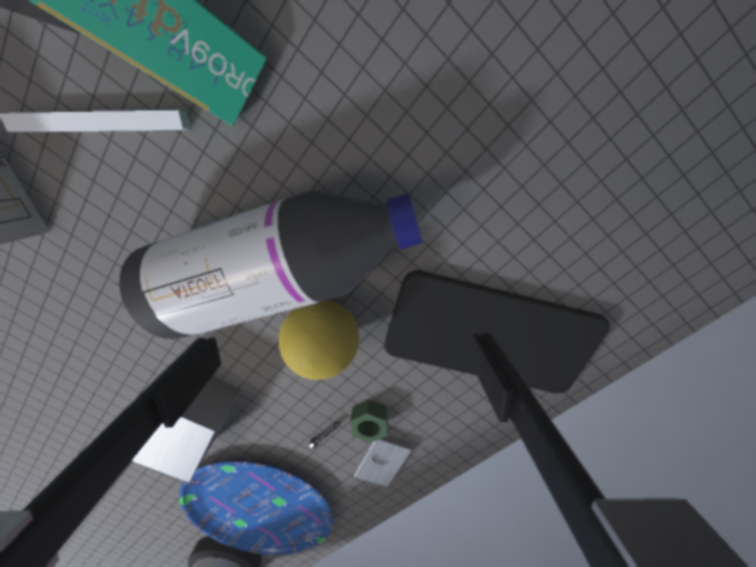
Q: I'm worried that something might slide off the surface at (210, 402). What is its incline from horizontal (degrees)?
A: 90 deg.
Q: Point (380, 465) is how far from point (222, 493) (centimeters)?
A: 19.5cm.
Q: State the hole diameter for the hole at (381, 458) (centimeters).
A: 1.8cm.
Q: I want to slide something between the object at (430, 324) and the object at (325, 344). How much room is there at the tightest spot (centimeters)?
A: 2.5cm.
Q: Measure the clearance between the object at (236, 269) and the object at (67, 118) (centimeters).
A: 5.8cm.
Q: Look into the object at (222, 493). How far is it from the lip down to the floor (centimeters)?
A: 1.0cm.
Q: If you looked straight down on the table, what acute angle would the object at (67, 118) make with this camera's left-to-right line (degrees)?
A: 1 deg.
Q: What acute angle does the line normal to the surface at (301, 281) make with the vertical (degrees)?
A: 14 deg.
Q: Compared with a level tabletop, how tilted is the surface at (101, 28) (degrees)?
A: 28 deg.
